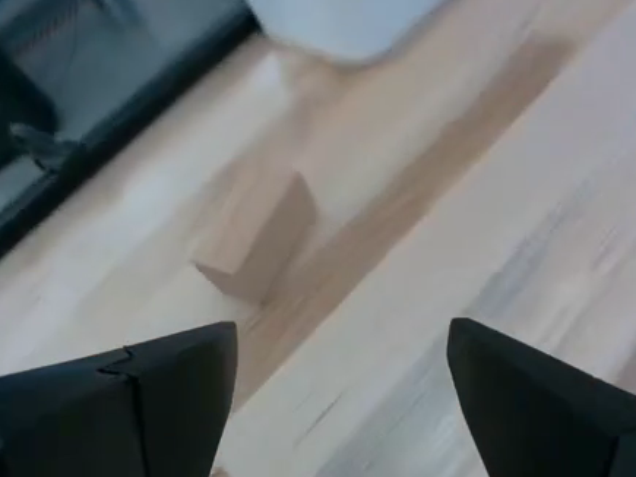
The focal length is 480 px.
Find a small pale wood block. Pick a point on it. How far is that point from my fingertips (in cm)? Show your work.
Where the fingertips would meet: at (341, 342), depth ≈ 11.0 cm
Small pale wood block: at (260, 224), depth ≈ 22.5 cm
Forward = object depth - fingertip depth = 22.5 - 11.0 = 11.5 cm
Right of the fingertips ≈ -2.7 cm
Down from the fingertips ≈ -3.6 cm
Total distance = √(forward² + right² + down²) = √(11.5² + (-2.7)² + (-3.6)²) = 12.3 cm
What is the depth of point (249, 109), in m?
0.327
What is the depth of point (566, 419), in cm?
6.6
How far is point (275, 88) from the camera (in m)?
0.328
